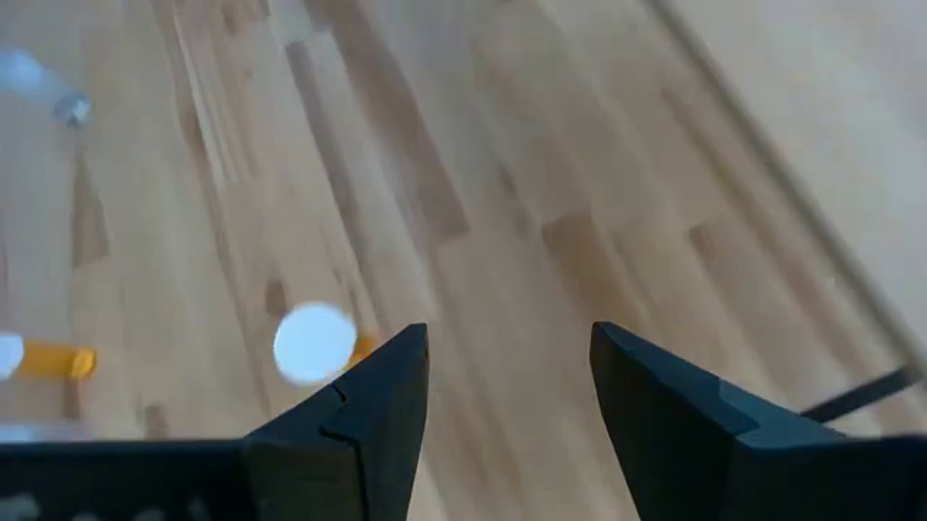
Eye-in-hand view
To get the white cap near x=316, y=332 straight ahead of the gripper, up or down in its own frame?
Down.

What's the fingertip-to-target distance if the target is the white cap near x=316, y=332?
~18.6 cm.

